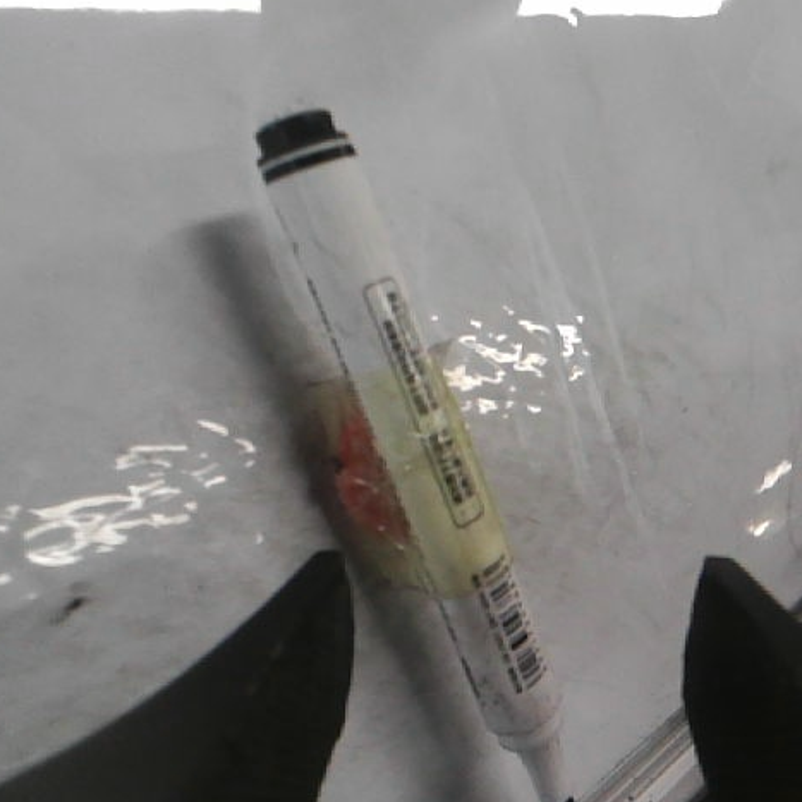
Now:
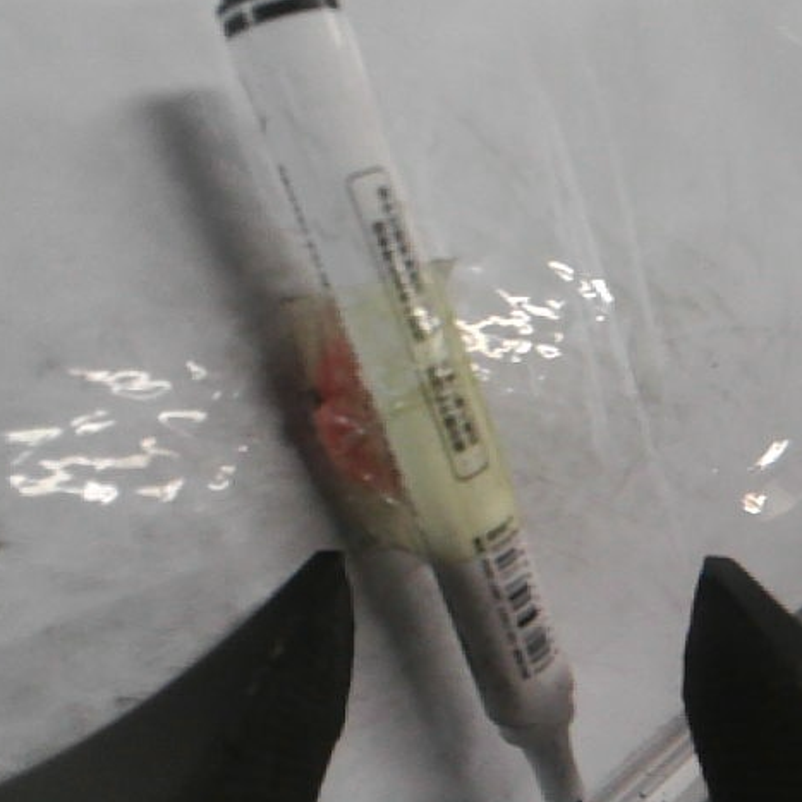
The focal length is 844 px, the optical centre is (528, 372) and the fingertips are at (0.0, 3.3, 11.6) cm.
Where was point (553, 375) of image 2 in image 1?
[538, 428]
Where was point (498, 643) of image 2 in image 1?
[495, 663]
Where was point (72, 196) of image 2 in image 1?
[137, 311]
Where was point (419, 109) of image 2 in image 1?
[417, 212]
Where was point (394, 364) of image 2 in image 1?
[402, 434]
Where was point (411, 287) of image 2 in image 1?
[416, 371]
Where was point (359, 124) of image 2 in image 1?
[373, 244]
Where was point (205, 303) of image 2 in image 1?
[244, 390]
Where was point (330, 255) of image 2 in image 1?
[349, 348]
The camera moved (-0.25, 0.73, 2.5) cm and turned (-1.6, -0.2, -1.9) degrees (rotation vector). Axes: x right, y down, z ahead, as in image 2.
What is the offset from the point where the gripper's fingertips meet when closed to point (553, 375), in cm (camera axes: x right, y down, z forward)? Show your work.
Match in image 1: (538, 428)
Lens distortion: small
Corrected for the turn = (538, 428) rotated by (1.6, 0.2, 1.9) degrees = (539, 405)
Disparity in y = 405 - 375 = 30 px
Pixels from centre = 405 - 372 = 33 px
Depth = (focal length * move down - pixels from centre * move ahead) / disparity = (844 * 0.73 - 33 * 2.5) / 30 = (616.12 - 82.5) / 30 = 533.62 / 30 = 17.8 cm
Right of the camera = (x - centre x) * depth / focal length = (553 - 528) * 17.8 / 844 = 0.5 cm
Down from the camera = (y - centre y) * depth / focal length = (375 - 372) * 17.8 / 844 = 0.1 cm
From the fingertips = (right, down, depth) - fingertips = (0.5, 0.1, 17.8) - (0.0, 3.3, 11.6) = (0.5, -3.2, 6.2) cm
Between the fingers? no
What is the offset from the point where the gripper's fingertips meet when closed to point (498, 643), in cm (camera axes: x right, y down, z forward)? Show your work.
Match in image 1: (495, 663)
Lens distortion: small
Corrected for the turn = (495, 663) rotated by (1.6, 0.2, 1.9) degrees = (489, 636)
Disparity in x = 489 - 498 = -9 px, too small to triangulate
Depth: about 12.2 cm
Right of the camera = (x - centre x) * depth / focal length = (498 - 528) * 12.2 / 844 = -0.4 cm
Down from the camera = (y - centre y) * depth / focal length = (643 - 372) * 12.2 / 844 = 3.9 cm
From the fingertips = (right, down, depth) - fingertips = (-0.4, 3.9, 12.2) - (0.0, 3.3, 11.6) = (-0.4, 0.6, 0.6) cm
Between the fingers? yes
